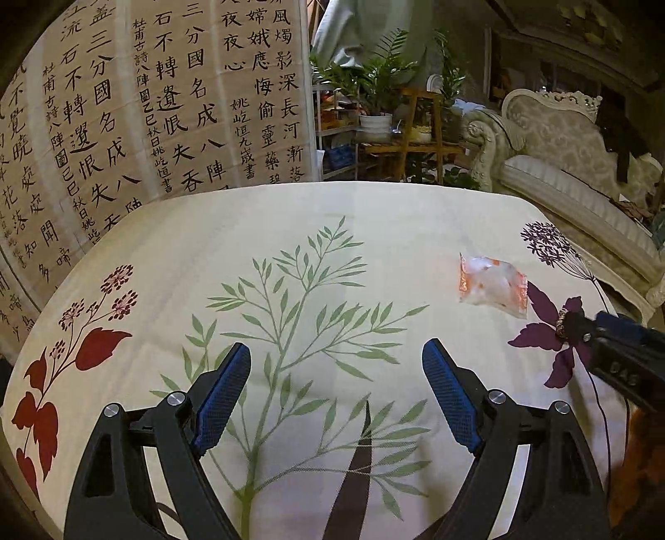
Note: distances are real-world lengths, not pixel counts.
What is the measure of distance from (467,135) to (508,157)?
29.7cm

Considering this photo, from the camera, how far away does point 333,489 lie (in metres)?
0.099

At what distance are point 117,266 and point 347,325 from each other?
314mm

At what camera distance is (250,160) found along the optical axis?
0.802m

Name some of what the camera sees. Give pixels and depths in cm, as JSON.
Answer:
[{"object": "tabletop", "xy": [291, 233], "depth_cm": 27.1}]

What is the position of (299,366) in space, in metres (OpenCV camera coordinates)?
(-0.023, 0.056, 0.156)

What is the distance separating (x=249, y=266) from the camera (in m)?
0.232

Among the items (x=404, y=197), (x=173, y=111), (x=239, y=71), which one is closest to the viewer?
(x=404, y=197)

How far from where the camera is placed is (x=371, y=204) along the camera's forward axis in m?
0.312

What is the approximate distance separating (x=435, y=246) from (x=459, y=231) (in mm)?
48

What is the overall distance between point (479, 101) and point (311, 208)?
13.154ft

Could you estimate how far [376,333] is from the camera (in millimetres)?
174

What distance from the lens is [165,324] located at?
0.592 ft

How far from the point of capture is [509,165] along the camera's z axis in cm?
112.7

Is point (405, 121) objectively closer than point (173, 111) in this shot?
No

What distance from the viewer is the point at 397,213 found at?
29.4 centimetres

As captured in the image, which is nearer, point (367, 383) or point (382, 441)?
point (382, 441)

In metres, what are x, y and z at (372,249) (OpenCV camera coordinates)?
(0.036, -0.029, 0.244)
